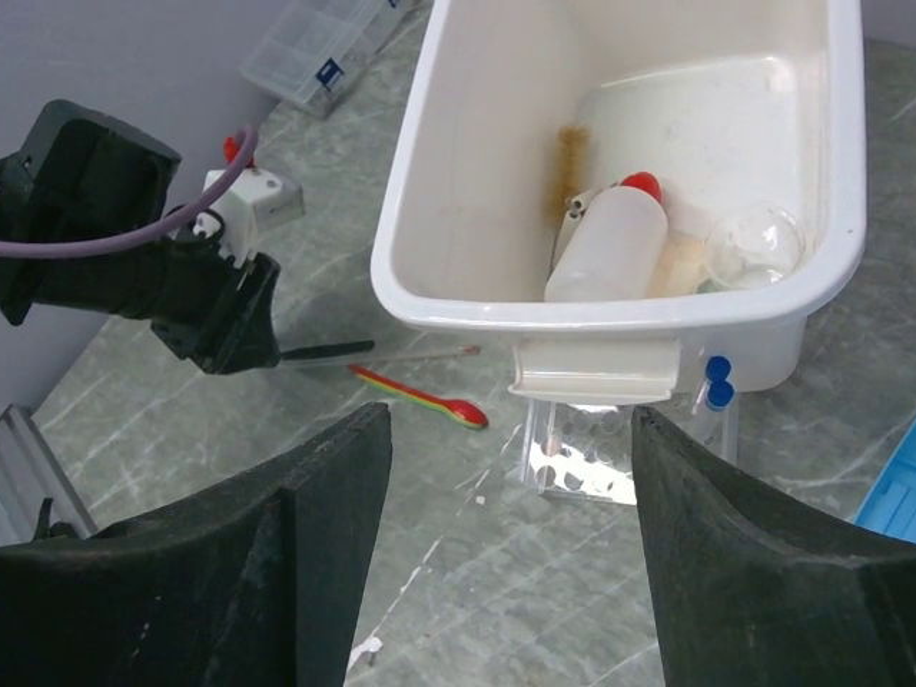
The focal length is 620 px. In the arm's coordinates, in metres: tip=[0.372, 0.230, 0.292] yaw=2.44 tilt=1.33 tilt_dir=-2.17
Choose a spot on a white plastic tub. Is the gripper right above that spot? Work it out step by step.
White plastic tub: pixel (846, 173)
Spot straight below the gripper: (694, 549)
Error right in the image ≈ 0.101 m
Error up in the image ≈ 0.118 m
Image right, in the arm's axes = (cos(yaw), sin(yaw)) = (cos(2.44), sin(2.44)) = (-0.764, 0.645)
Image up, in the arm's axes = (-sin(yaw), cos(yaw)) = (-0.645, -0.764)
Move = error right * image right + error up * image up = 0.101 * (-0.764, 0.645) + 0.118 * (-0.645, -0.764) = (-0.153, -0.025) m
Target = tip + move = (0.372, 0.230) + (-0.153, -0.025) = (0.219, 0.205) m
Length of the move = sqrt((-0.153)^2 + (-0.025)^2) = 0.155 m
Lined up (within 0.02 m)? 0.155 >= 0.02, so no
